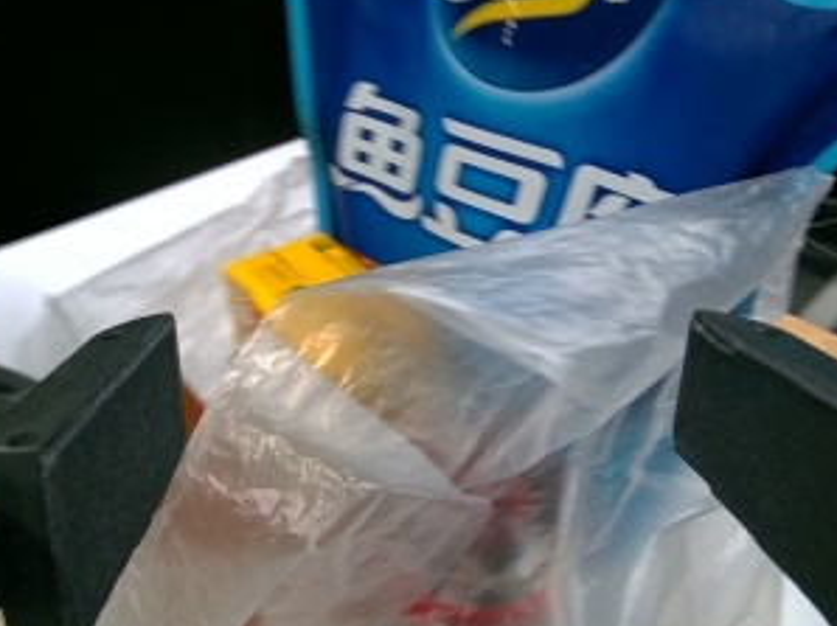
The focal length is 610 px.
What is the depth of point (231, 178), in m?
0.481
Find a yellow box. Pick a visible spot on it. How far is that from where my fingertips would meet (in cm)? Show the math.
Where the fingertips would meet: at (423, 333), depth ≈ 11.2 cm
Yellow box: at (307, 262), depth ≈ 20.8 cm
Ahead = object depth - fingertip depth = 20.8 - 11.2 = 9.6 cm
Right of the fingertips ≈ -3.2 cm
Down from the fingertips ≈ -1.9 cm
Distance = sqrt(ahead^2 + right^2 + down^2) = sqrt(9.6^2 + (-3.2)^2 + (-1.9)^2) = 10.3 cm
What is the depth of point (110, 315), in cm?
35.1
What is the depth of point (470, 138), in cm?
17.5
